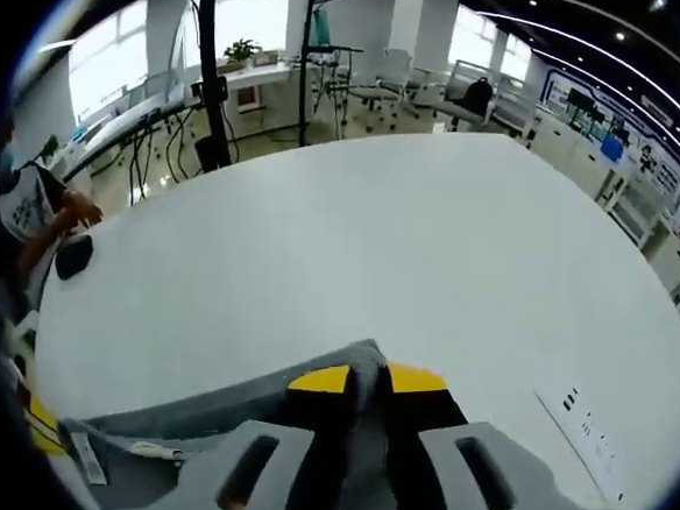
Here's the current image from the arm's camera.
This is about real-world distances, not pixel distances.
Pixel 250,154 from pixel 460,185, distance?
2207 mm

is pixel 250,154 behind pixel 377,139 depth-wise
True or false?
true

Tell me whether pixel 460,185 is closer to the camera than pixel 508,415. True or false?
false

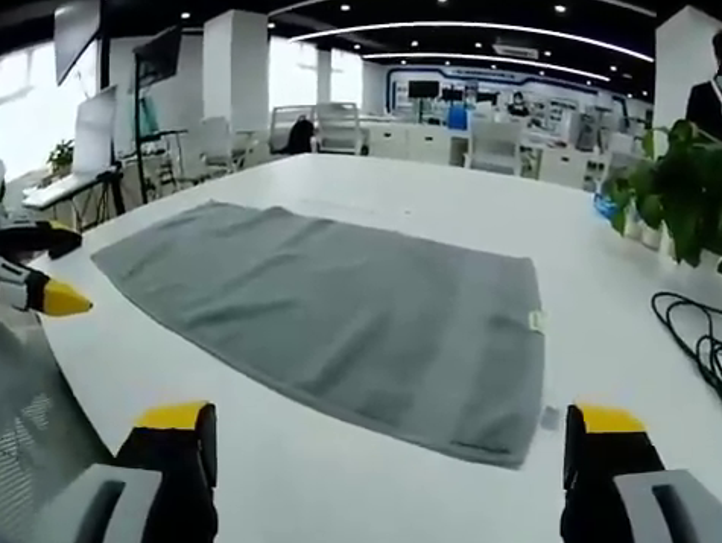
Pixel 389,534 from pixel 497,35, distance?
6964 mm

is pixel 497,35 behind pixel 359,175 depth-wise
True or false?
true

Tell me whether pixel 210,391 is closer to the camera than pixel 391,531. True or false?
false

